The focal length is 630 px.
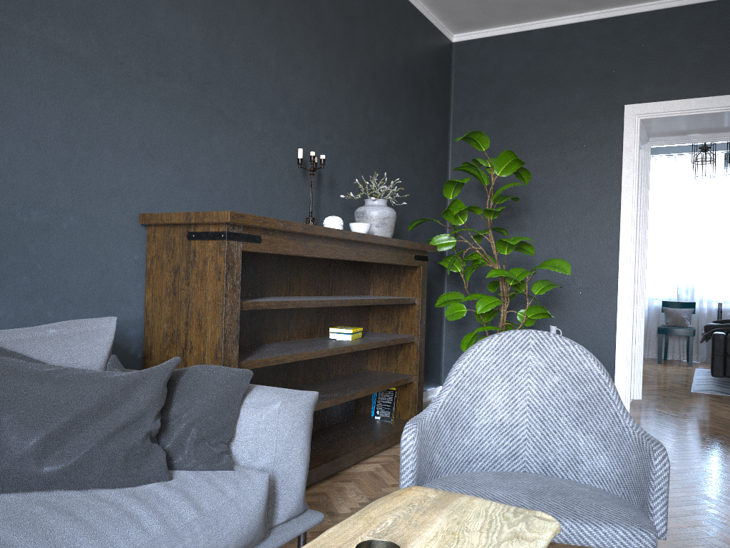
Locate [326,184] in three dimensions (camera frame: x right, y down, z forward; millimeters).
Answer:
(-223, -572, 3632)

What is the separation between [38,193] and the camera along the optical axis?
209cm

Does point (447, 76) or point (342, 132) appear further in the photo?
point (447, 76)

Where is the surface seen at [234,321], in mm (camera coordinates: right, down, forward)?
(-481, 137, 2324)

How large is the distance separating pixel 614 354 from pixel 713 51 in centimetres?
222

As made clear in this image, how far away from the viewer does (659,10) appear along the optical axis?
452 centimetres

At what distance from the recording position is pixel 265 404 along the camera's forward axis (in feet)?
6.06

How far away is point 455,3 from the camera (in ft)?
15.3

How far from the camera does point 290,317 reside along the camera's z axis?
329 centimetres

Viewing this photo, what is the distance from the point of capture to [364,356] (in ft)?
13.2

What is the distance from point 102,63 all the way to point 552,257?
3.57 meters

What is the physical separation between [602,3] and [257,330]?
139 inches

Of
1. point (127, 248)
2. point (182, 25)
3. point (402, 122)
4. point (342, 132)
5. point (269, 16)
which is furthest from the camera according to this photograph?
point (402, 122)

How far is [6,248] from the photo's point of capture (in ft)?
6.57

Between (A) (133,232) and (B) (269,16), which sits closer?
(A) (133,232)

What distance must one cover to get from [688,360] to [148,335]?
7.85 m

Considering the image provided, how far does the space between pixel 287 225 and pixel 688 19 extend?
359 cm

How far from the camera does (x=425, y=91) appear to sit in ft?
15.8

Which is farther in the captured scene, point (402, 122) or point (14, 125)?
point (402, 122)

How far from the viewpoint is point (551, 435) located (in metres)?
1.81

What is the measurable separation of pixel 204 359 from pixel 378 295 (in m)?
1.84

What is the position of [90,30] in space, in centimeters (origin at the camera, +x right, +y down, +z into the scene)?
(-97, -90, 224)

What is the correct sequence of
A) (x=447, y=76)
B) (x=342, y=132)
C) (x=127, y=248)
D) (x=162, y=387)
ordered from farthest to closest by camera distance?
(x=447, y=76)
(x=342, y=132)
(x=127, y=248)
(x=162, y=387)
